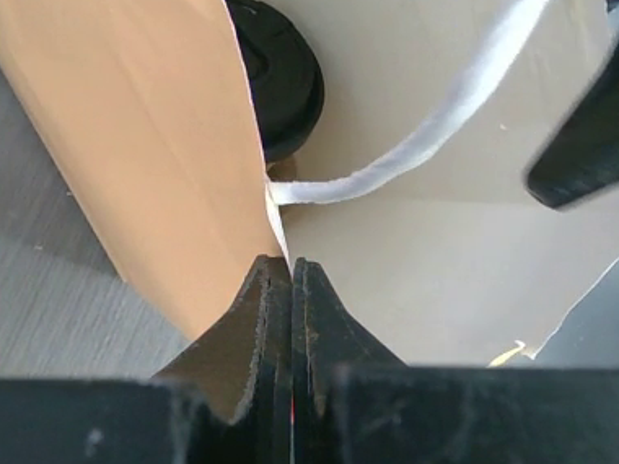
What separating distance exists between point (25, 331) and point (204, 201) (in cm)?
24.5

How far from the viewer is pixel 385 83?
0.848 feet

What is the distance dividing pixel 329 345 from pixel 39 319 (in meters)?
0.317

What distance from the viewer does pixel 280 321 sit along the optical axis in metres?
0.102

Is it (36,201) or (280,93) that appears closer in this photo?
(280,93)

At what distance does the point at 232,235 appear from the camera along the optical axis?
0.161 metres

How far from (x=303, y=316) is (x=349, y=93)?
0.188m

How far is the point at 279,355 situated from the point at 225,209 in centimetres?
7.5

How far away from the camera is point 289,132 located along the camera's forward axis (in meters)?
0.273

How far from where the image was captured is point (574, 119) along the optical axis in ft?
0.397

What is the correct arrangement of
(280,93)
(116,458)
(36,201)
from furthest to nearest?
(36,201)
(280,93)
(116,458)

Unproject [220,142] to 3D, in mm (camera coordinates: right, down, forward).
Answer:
(-21, -21, 149)

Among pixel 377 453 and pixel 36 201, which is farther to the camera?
pixel 36 201

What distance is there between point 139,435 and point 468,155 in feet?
0.698

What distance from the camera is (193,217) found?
0.580 feet

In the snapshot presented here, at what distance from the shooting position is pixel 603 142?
0.109 meters

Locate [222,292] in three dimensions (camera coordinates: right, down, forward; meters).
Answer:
(-0.025, 0.017, 0.182)

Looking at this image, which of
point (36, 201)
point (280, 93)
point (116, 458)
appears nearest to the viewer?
point (116, 458)

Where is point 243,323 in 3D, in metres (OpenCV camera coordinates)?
(-0.010, 0.014, 0.101)

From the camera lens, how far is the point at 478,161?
0.752 feet

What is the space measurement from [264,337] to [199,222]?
8.5cm

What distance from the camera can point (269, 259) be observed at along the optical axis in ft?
0.452
